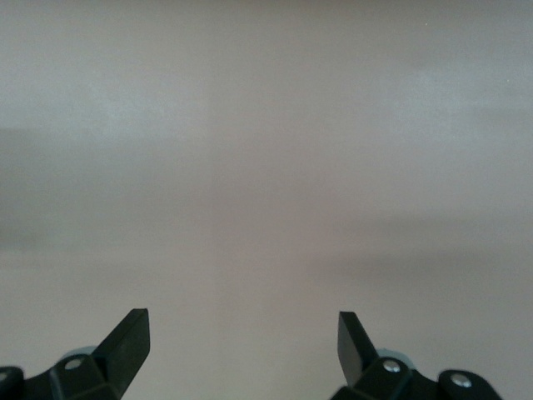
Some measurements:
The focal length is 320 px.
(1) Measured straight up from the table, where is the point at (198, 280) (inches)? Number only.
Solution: 0.0
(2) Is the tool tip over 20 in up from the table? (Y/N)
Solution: N
